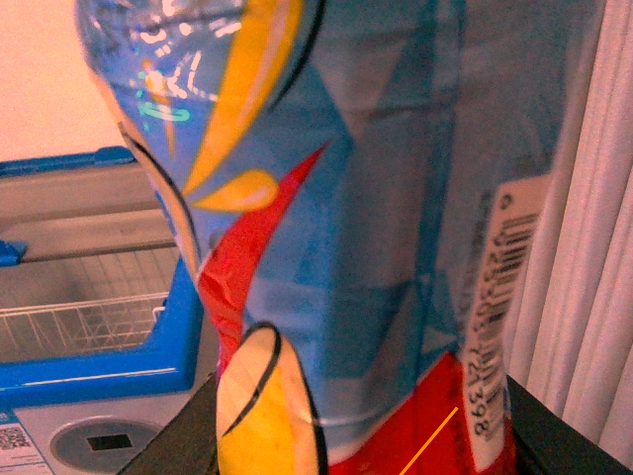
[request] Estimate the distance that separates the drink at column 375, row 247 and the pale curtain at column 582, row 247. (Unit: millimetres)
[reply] 393 mm.
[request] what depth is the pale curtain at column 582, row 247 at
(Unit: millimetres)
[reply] 366 mm.
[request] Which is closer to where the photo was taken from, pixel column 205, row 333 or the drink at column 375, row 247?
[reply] The drink at column 375, row 247.
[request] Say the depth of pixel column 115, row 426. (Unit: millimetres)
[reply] 359 mm.
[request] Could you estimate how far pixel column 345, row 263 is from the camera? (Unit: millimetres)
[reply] 56 mm.
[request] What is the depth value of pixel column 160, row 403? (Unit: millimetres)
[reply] 349 mm.
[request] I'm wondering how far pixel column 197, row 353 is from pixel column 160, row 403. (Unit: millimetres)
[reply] 52 mm.
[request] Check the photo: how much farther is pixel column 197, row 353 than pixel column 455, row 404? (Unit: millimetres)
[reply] 311 mm.
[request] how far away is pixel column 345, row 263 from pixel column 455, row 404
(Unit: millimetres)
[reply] 29 mm.
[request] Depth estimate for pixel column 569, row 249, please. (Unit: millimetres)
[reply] 385 mm.
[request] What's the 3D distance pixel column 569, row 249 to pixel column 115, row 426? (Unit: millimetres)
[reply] 464 mm.
